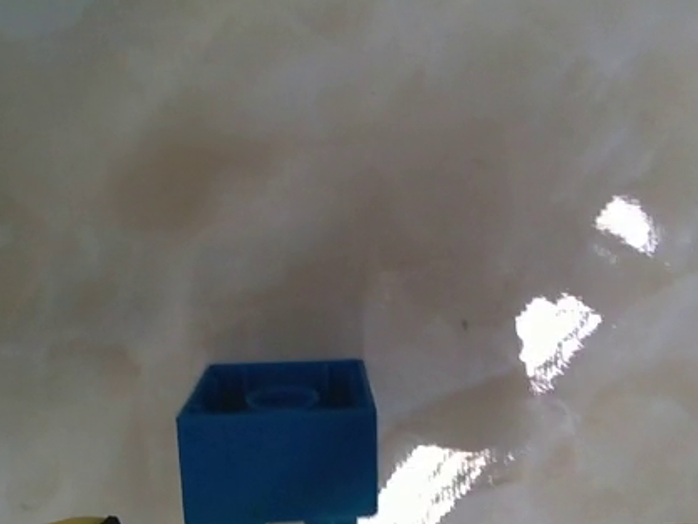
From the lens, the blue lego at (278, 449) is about 10.3 centimeters away.
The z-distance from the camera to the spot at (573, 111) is 13.1 centimeters.
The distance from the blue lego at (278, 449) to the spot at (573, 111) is 8.6 centimeters.
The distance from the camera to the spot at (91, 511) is 13.4 centimeters.
